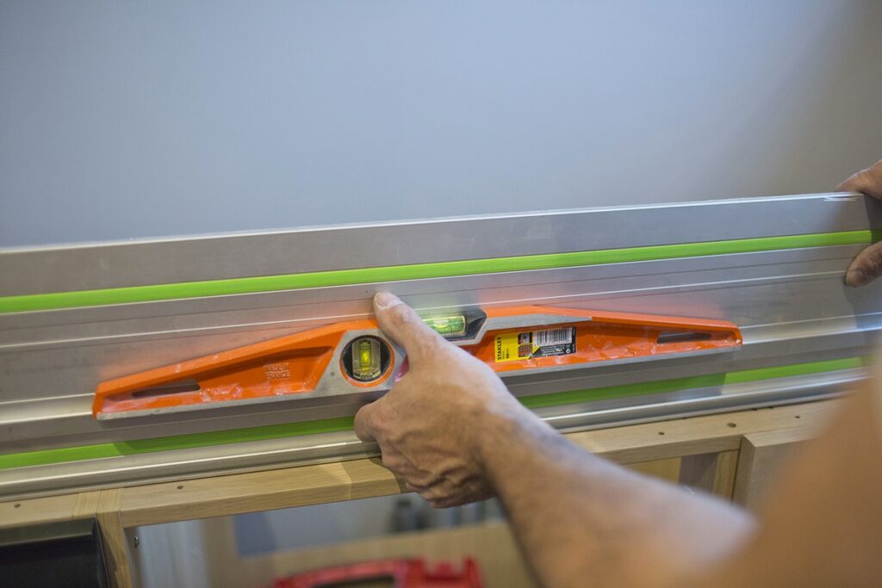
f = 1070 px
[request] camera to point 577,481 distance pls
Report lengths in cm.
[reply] 58.9 centimetres.
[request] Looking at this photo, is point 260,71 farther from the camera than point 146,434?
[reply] Yep.
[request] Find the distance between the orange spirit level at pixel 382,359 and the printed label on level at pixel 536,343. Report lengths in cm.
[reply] 11.3 centimetres.
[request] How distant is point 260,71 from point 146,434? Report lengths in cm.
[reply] 32.3 centimetres.
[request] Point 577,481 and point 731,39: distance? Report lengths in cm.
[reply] 58.3 centimetres.
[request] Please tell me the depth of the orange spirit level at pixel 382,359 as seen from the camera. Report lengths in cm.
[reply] 76.1 centimetres.
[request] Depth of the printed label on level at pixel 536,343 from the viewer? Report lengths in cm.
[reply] 78.4 centimetres.
